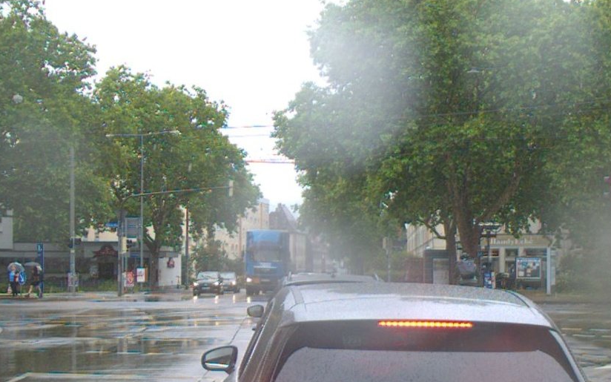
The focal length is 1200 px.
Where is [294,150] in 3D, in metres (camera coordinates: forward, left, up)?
(64.74, 0.57, 2.04)

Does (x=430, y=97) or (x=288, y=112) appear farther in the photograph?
(x=288, y=112)

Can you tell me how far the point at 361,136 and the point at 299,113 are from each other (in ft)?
18.0

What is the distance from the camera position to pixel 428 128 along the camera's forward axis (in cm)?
6198

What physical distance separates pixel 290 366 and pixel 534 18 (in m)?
60.4

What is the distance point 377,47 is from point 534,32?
8.38 meters

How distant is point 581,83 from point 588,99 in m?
4.30

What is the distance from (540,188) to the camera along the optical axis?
240 ft

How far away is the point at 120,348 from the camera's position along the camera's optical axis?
232 ft

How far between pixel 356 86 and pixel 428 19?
7590 mm

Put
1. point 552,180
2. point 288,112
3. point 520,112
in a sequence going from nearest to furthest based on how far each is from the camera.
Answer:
point 520,112
point 288,112
point 552,180

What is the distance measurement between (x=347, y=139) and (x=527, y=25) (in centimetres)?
1086

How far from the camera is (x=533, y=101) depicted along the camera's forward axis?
214ft

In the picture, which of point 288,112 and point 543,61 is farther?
point 288,112

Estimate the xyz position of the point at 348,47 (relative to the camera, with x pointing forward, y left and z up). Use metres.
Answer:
(62.51, -2.21, 7.07)

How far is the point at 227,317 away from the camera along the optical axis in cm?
417

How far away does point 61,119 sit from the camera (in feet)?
264

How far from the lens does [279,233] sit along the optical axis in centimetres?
7377

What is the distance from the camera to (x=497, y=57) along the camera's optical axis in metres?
59.4

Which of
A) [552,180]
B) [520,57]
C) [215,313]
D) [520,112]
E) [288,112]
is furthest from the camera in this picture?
[552,180]

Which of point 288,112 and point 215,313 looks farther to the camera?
point 288,112

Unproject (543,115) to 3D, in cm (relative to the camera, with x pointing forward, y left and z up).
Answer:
(5989, -1186, 360)

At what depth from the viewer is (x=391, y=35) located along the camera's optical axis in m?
62.7
